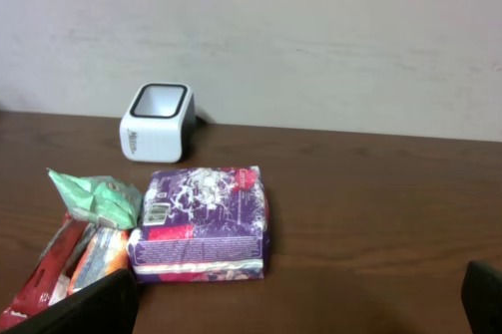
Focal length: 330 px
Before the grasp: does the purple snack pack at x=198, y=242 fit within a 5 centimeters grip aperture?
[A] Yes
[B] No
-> B
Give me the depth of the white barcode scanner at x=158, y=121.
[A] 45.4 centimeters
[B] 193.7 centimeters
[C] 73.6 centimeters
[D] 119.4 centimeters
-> A
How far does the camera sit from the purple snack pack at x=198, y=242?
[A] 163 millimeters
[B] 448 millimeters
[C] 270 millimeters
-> C
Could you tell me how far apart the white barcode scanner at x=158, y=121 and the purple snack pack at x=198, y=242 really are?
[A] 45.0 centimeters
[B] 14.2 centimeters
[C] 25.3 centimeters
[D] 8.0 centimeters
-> C
